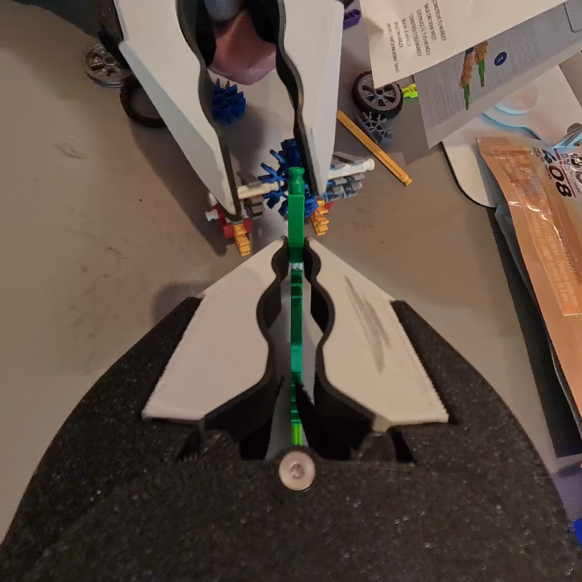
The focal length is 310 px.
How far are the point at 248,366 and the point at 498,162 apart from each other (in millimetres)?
277

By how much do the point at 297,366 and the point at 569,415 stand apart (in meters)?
0.21

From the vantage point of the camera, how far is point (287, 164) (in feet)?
0.47

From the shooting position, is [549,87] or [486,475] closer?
[486,475]

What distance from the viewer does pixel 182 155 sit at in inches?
8.63

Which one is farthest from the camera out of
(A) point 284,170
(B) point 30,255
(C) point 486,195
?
(C) point 486,195

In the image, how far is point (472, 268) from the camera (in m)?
0.23

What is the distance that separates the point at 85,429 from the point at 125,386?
1.0cm

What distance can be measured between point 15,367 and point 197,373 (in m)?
0.17

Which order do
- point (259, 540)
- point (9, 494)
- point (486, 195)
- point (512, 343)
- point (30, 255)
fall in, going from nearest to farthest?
point (259, 540), point (9, 494), point (30, 255), point (512, 343), point (486, 195)

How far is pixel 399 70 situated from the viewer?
0.15 metres

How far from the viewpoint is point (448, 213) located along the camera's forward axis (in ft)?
0.79

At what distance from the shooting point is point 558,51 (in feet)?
0.48

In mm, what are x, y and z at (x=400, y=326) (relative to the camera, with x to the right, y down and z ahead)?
(31, 9, 86)

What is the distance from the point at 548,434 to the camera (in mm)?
211

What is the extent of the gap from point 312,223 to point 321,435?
13.8 centimetres

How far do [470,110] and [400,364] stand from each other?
197mm

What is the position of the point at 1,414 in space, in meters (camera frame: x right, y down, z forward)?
(-0.152, 0.064, 0.171)

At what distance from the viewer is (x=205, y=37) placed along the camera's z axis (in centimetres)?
14.0

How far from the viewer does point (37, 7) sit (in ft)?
0.75

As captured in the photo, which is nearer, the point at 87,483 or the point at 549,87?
the point at 87,483

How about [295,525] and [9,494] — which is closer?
[295,525]

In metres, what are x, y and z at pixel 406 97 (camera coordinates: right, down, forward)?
(0.104, -0.174, 0.262)
